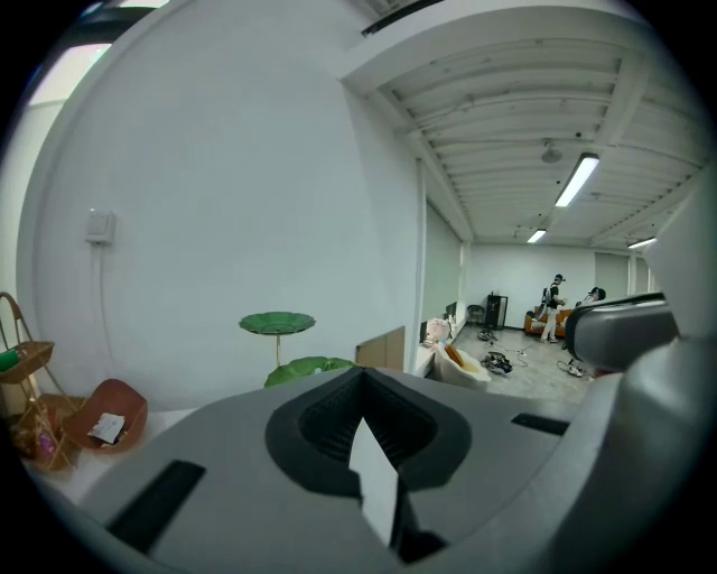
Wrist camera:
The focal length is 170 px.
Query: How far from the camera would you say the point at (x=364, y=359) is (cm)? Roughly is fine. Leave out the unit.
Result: 101
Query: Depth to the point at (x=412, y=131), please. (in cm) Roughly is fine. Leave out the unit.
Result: 118
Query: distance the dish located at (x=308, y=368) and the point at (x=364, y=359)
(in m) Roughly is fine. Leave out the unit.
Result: 0.74
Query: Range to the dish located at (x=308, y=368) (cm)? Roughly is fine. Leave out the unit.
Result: 34
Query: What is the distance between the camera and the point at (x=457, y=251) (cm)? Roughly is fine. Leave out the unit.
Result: 380
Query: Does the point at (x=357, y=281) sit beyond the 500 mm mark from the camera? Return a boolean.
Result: true
